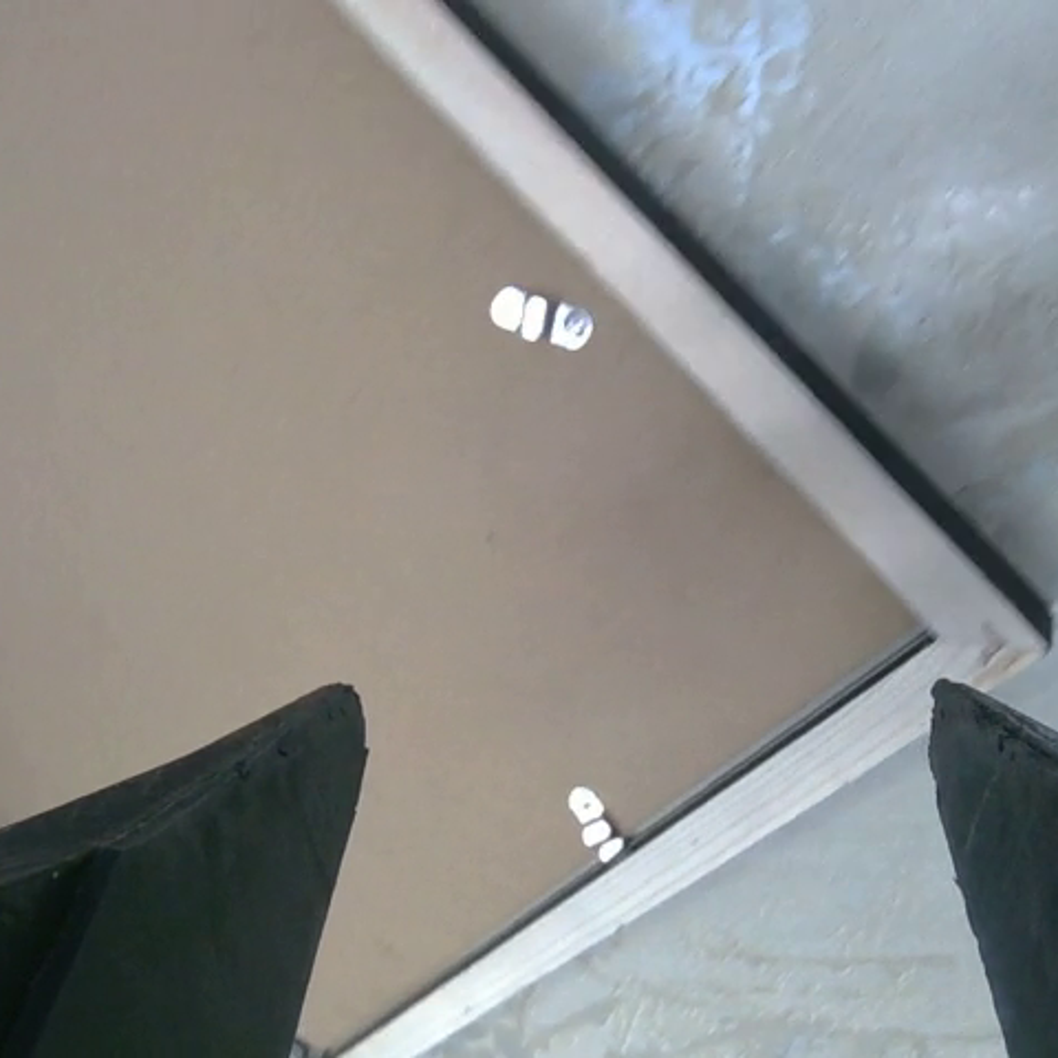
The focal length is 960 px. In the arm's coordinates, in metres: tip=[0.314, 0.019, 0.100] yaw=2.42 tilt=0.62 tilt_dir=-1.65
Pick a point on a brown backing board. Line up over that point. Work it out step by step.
Brown backing board: at (179, 450)
Where the gripper would land: (790, 547)
Error right in the image ≈ -0.187 m
Error up in the image ≈ 0.006 m
Image right, in the arm's axes = (cos(yaw), sin(yaw)) = (cos(2.42), sin(2.42)) = (-0.751, 0.661)
Image up, in the arm's axes = (-sin(yaw), cos(yaw)) = (-0.661, -0.751)
Move = error right * image right + error up * image up = -0.187 * (-0.751, 0.661) + 0.006 * (-0.661, -0.751) = (0.136, -0.128) m
Target = tip + move = (0.314, 0.019) + (0.136, -0.128) = (0.450, -0.109) m
Length of the move = sqrt(0.136^2 + (-0.128)^2) = 0.187 m
Lined up to begin with (within 0.02 m)? 0.187 >= 0.02, so no
